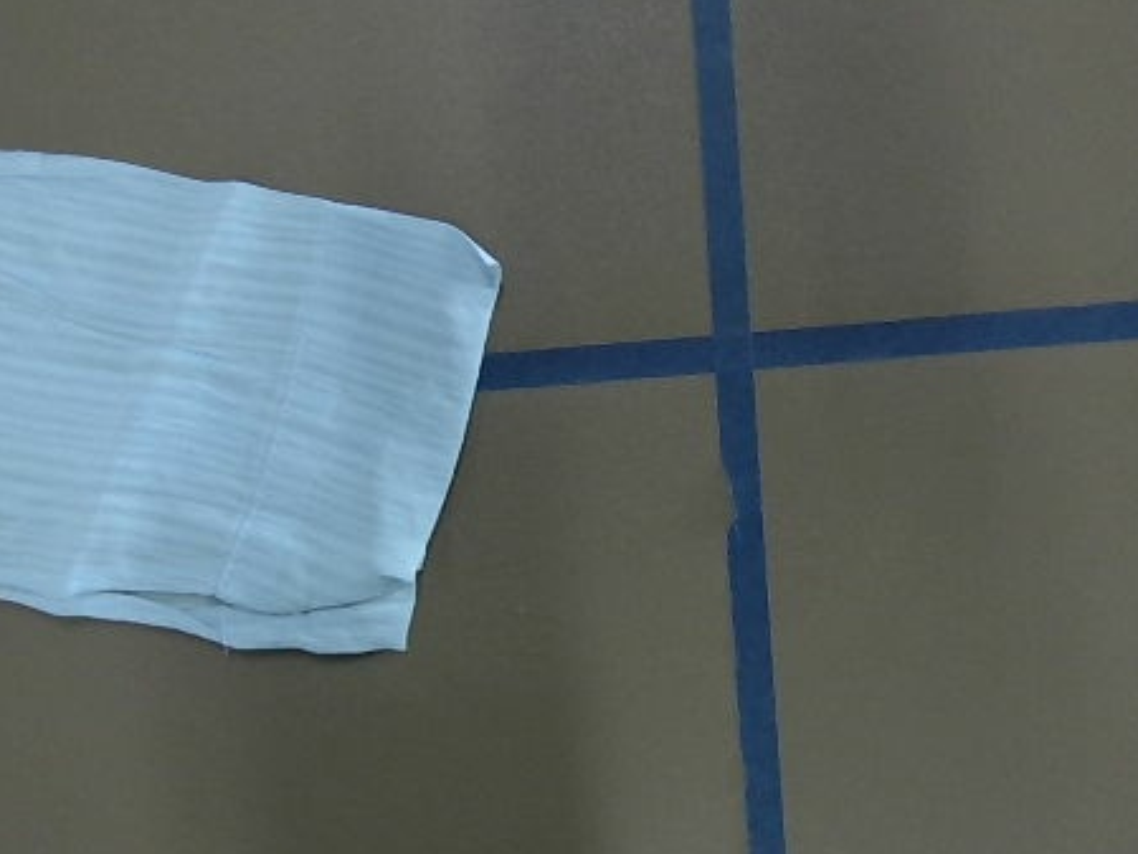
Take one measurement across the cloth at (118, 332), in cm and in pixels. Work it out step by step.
True size ≈ 12.3 cm
Edge pixels: (67, 613), (149, 170)
Apparent size = √((149 - 67)² + (613 - 170)²) = 451 px
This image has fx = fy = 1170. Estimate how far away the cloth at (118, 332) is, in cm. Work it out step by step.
Distance from the camera = focal length · true size / apparent size = 1170 · 12.3 / 451 = 31.9 cm
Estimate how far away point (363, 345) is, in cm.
31.3
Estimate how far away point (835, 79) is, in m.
0.31
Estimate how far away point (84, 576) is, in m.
0.32
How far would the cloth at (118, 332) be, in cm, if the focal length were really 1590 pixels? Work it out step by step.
Distance from the camera = focal length · true size / apparent size = 1590 · 12.3 / 451 = 43.4 cm
